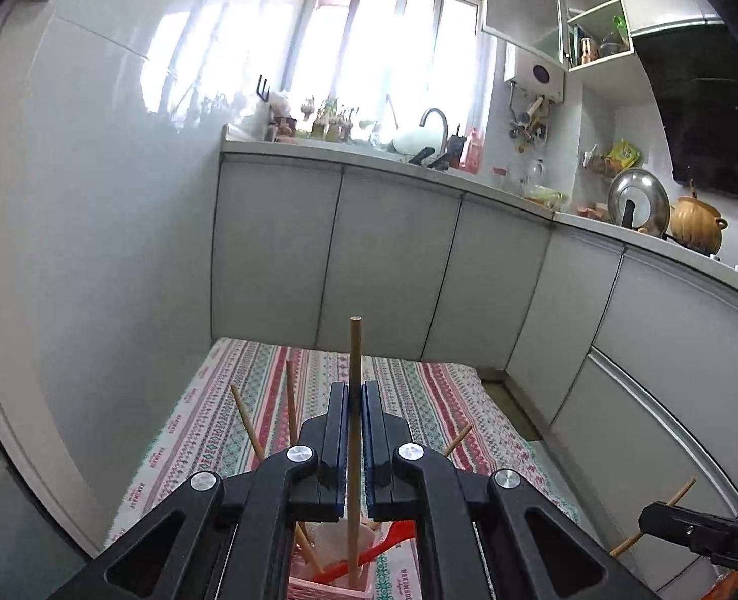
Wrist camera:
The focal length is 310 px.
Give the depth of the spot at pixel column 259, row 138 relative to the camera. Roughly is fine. 120 cm
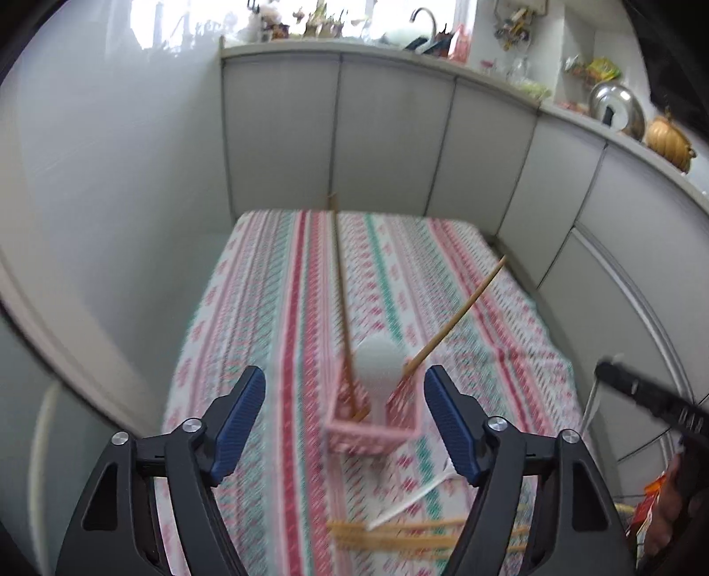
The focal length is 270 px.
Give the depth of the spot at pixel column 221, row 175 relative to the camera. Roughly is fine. 84 cm
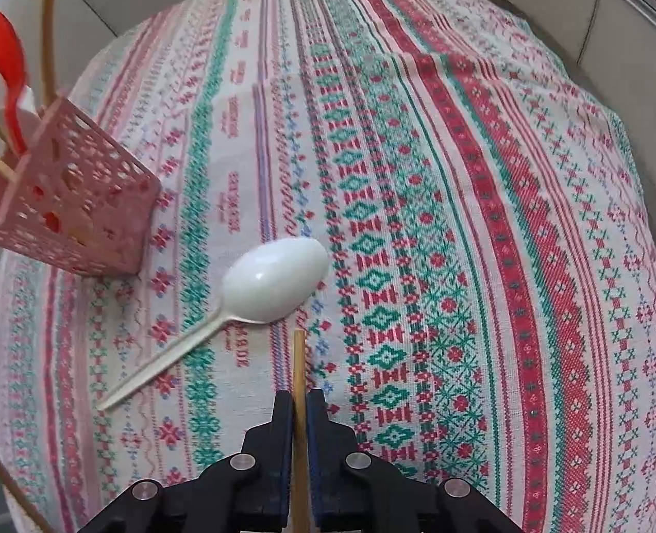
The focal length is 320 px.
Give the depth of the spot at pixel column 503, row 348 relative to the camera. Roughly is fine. 13 cm
